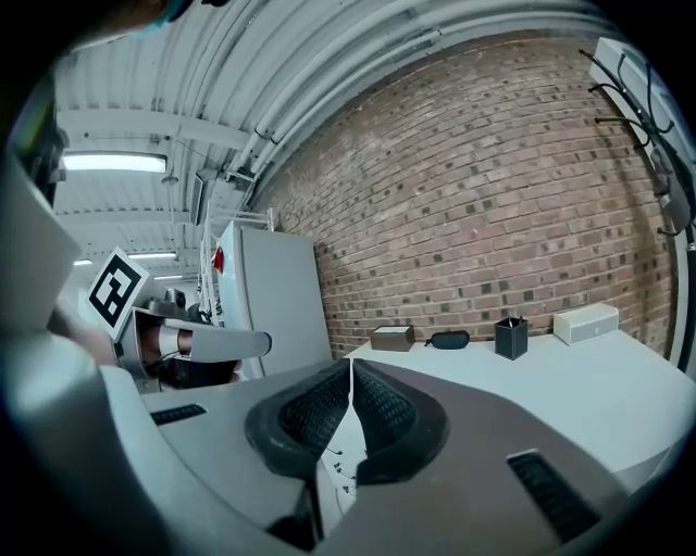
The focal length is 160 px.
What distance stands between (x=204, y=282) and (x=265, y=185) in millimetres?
1406

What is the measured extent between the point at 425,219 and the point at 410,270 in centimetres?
26.4

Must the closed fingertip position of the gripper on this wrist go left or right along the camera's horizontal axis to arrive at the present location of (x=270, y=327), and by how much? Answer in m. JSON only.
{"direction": "left", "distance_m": 0.422}

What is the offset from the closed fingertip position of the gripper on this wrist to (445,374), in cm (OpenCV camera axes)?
(32.1, 26.4, 35.5)

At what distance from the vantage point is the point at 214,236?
3.543 ft

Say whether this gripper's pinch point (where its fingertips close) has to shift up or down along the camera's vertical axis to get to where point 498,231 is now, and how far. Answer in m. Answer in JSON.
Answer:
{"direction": "up", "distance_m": 0.255}

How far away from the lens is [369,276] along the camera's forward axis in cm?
95.8

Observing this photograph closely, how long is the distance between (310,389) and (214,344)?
109mm

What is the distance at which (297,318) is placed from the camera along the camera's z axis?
94.2 cm

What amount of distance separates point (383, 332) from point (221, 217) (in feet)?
5.06

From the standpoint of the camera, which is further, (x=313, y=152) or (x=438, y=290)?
(x=313, y=152)

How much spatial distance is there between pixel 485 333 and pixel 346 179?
1.19 m

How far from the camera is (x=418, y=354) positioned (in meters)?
0.66

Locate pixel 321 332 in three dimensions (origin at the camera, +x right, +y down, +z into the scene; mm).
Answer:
(-201, 359, 1066)

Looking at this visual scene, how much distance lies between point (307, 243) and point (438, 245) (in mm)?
825

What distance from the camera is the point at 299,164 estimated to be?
1320mm

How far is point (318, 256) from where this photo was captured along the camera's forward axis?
1.22 metres

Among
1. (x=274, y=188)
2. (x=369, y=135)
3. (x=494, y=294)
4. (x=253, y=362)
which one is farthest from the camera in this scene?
(x=274, y=188)

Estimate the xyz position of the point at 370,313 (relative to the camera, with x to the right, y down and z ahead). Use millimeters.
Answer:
(115, 203, 970)

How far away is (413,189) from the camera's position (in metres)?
0.75

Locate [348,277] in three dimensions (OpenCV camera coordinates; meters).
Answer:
(-0.017, -0.014, 1.051)

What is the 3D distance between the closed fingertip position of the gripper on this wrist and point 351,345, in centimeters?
105.3

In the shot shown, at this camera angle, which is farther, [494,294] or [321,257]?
[321,257]

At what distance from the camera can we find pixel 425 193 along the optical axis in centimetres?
71.6

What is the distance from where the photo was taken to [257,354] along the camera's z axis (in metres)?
0.14

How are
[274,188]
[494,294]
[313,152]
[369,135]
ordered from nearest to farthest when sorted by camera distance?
[494,294] < [369,135] < [313,152] < [274,188]

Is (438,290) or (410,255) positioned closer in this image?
(438,290)
